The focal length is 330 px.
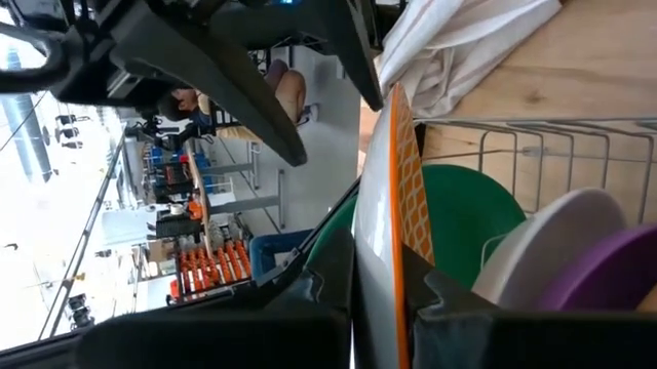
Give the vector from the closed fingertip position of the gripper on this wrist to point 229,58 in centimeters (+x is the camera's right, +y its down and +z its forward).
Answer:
(-5.2, -7.1, 3.2)

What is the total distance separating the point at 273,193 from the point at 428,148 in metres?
3.25

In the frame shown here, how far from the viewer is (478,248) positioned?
0.33 meters

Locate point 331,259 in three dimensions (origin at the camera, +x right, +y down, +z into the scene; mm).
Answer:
(1, 18, 78)

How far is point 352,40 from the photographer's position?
12.7cm

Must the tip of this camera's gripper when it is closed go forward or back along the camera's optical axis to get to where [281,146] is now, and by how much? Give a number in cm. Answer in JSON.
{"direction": "forward", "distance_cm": 3.3}

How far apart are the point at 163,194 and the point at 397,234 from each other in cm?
391.5

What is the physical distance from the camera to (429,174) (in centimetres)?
30.3

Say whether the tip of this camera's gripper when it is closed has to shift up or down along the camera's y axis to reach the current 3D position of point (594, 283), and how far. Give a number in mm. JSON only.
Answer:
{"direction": "down", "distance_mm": 32}

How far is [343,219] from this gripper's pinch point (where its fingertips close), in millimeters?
198

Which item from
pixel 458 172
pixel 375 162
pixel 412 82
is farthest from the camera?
pixel 412 82

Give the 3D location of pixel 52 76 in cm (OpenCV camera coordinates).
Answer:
(-11.5, -4.5, 13.9)

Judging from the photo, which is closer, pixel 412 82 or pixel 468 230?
pixel 468 230

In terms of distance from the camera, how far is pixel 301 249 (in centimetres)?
47.8

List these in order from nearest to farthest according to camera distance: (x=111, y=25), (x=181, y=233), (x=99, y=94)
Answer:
(x=111, y=25) < (x=99, y=94) < (x=181, y=233)

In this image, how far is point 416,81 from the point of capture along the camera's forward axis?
1.379ft

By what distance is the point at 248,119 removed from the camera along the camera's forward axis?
0.14 metres

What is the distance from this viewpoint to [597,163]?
288mm

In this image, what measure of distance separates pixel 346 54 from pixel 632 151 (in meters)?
0.27

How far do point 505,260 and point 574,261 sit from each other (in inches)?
1.42

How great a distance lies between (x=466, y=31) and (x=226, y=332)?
38.1 cm

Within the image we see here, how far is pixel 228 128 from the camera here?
194.8 centimetres

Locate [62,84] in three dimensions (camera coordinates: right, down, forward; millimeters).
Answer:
(-118, -44, 147)

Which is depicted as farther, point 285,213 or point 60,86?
point 285,213

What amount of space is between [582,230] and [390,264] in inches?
7.01

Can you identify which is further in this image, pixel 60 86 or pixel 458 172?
pixel 458 172

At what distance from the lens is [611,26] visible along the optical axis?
0.27 m
